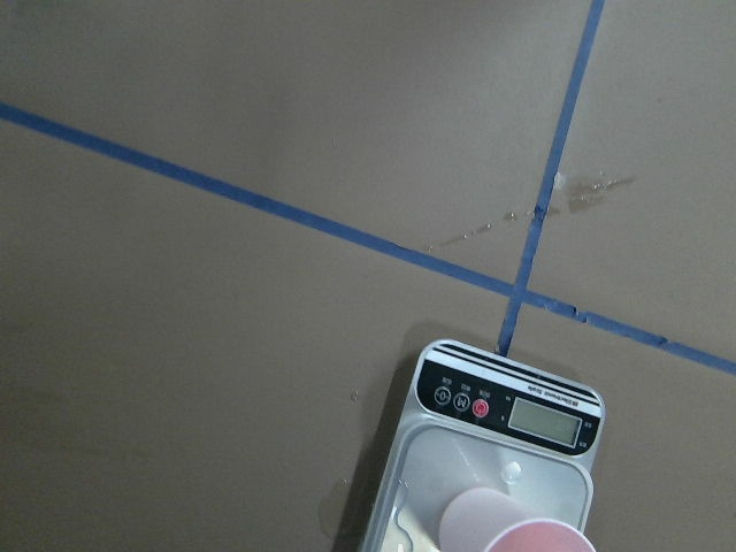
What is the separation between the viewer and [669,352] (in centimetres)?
42.7

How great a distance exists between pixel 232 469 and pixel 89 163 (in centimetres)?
23.1

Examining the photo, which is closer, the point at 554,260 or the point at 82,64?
the point at 82,64

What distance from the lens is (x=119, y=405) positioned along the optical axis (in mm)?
361

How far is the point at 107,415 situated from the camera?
0.36 meters

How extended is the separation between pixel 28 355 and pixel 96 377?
0.04 meters

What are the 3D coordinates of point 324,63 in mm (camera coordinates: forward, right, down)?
(389, -32, -157)

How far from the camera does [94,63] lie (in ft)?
1.20

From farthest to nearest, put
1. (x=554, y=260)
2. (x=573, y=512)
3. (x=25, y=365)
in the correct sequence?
(x=554, y=260) > (x=573, y=512) > (x=25, y=365)

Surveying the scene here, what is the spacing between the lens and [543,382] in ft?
1.27

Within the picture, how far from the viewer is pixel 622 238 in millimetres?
423

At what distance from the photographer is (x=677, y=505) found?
0.42m

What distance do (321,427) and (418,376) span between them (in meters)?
0.08

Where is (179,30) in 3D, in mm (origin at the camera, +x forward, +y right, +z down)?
(374, -132, -174)

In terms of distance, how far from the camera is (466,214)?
0.40m

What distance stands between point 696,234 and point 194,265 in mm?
393

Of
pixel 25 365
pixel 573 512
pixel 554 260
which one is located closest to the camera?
pixel 25 365

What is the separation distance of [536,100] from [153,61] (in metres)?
0.28

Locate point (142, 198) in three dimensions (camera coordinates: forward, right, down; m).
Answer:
(0.368, -0.156, -0.056)

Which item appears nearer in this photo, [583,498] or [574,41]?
[583,498]

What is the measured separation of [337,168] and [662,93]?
0.27m

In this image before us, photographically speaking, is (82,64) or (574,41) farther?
(574,41)

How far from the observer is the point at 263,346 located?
1.237 feet
